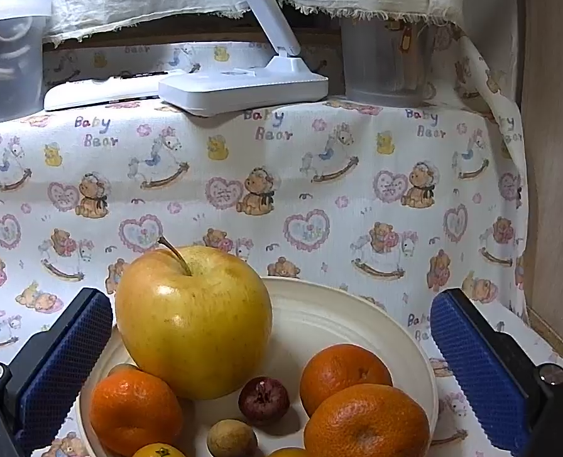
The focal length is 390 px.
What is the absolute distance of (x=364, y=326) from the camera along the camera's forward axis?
0.253 meters

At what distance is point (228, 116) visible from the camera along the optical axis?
0.273 m

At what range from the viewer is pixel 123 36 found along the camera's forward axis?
1.130ft

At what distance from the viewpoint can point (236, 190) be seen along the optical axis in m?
0.294

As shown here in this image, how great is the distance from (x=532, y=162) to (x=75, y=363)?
34.8cm

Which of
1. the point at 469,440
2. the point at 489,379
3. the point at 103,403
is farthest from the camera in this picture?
the point at 469,440

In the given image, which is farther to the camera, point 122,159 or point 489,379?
point 122,159

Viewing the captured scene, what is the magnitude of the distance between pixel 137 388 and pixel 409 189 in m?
0.245

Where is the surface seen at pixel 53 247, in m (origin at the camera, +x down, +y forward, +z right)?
(0.021, 0.289, -0.194)

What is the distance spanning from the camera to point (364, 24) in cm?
27.8

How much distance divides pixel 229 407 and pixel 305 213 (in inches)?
6.39

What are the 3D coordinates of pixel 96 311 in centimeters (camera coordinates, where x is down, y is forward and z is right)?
(2.4, 9.7, -5.1)

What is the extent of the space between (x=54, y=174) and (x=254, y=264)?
178mm

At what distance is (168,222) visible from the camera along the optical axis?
0.295 m

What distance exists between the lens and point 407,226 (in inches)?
11.76

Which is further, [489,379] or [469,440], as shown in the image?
[469,440]

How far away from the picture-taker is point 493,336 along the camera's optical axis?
0.264 ft

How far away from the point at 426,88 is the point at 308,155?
0.128 meters

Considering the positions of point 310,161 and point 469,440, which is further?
point 310,161

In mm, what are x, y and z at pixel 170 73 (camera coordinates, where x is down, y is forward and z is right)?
(-139, 320, -101)

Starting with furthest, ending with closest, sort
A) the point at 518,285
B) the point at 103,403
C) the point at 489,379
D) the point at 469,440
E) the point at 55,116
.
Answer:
the point at 518,285 → the point at 55,116 → the point at 469,440 → the point at 103,403 → the point at 489,379

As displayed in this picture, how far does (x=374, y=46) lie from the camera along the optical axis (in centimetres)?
28.7

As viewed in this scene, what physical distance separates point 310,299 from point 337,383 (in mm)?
104
